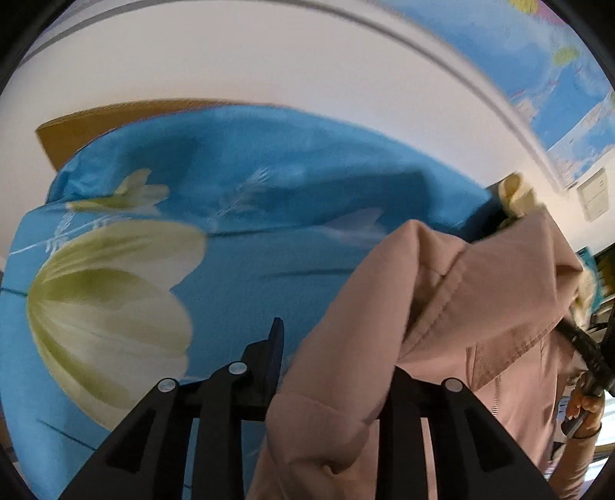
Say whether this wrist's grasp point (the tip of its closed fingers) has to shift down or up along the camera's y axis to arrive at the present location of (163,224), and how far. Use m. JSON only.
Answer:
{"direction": "up", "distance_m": 0.065}

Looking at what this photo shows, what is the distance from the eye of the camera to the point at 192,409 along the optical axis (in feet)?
0.219

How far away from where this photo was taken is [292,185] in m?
0.206

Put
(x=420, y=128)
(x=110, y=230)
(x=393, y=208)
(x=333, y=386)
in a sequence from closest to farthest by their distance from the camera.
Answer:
1. (x=333, y=386)
2. (x=110, y=230)
3. (x=420, y=128)
4. (x=393, y=208)

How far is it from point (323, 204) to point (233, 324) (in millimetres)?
134

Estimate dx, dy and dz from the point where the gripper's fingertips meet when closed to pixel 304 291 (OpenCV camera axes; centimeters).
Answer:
(-0.2, -1.6, 3.7)

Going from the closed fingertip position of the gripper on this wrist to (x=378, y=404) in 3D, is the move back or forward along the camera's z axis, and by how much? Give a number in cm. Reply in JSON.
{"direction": "back", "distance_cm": 6.4}

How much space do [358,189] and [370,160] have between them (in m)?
0.031

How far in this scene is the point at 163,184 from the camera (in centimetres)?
18.5

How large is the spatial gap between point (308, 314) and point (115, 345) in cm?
13.9

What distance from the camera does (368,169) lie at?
21.1 cm

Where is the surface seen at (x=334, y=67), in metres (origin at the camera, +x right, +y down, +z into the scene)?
(0.019, -0.143, 0.129)

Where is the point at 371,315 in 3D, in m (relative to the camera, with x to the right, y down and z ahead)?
(0.023, 0.018, 0.082)

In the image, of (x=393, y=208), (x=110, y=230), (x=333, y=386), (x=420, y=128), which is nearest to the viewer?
(x=333, y=386)

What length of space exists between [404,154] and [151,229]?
23.6 centimetres

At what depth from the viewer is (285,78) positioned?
0.139m

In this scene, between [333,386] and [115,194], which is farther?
[115,194]

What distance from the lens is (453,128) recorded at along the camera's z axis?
0.165m

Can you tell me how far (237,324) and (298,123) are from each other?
0.543 feet

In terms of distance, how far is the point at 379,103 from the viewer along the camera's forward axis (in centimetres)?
15.7

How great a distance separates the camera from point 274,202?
21.2 cm

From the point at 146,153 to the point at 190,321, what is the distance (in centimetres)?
16.0

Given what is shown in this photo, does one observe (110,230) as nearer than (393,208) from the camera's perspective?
Yes

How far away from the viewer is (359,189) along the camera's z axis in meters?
0.219

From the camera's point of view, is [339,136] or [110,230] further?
[339,136]

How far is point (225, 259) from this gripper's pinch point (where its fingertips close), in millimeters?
76

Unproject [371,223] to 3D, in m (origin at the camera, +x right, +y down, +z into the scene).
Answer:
(0.065, -0.042, 0.235)
